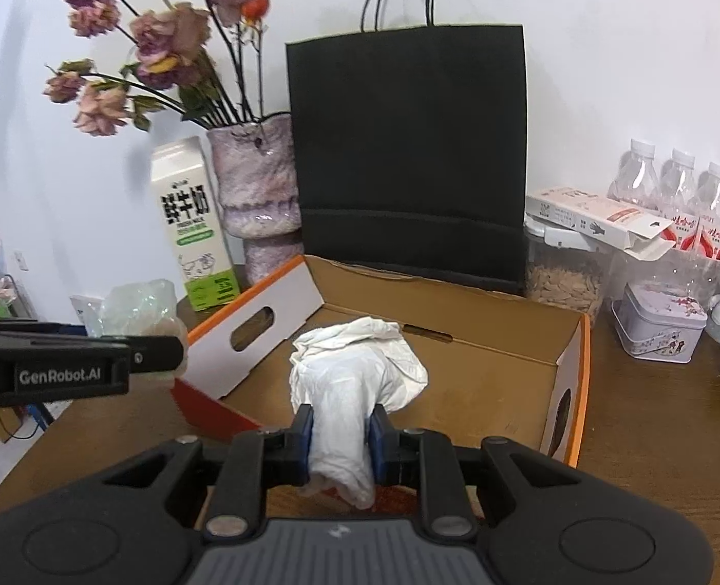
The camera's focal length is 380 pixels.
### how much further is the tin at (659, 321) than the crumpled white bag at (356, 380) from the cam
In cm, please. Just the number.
18.5

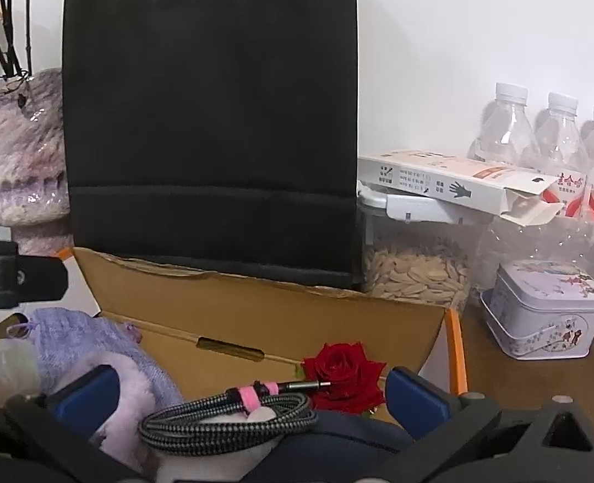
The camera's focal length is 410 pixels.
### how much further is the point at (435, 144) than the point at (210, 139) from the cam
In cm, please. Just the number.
9.3

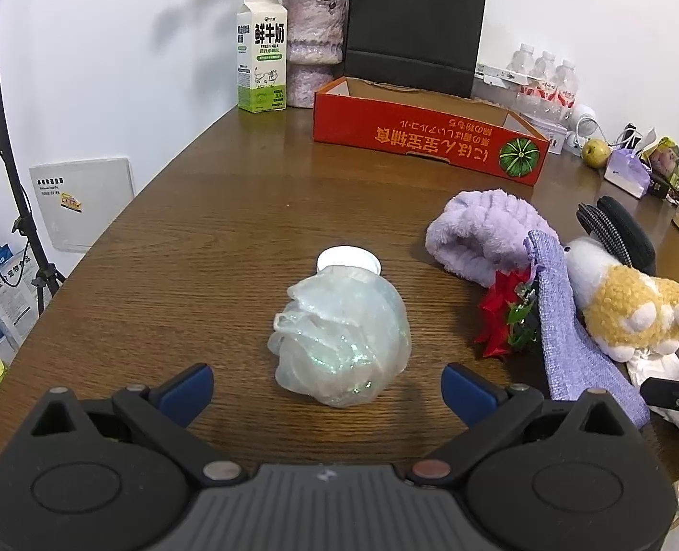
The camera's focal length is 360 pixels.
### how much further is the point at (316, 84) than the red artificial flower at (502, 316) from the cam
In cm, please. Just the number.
43.9

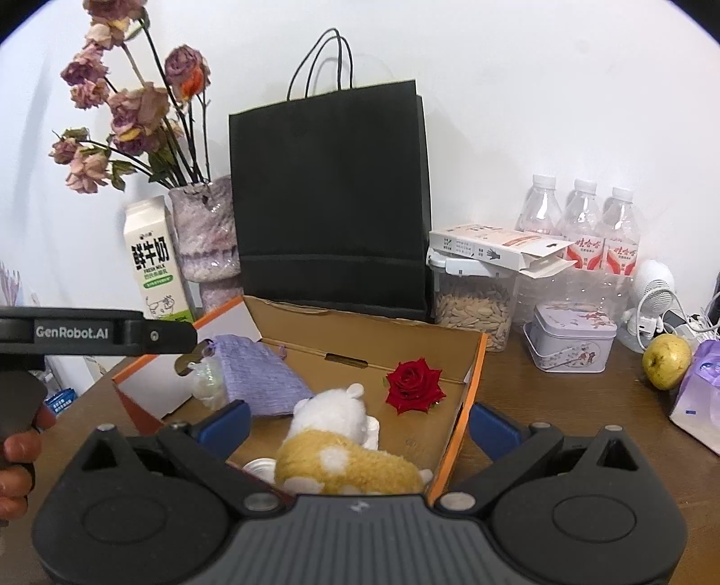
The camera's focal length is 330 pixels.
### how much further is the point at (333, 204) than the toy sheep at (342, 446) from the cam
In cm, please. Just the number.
15.2

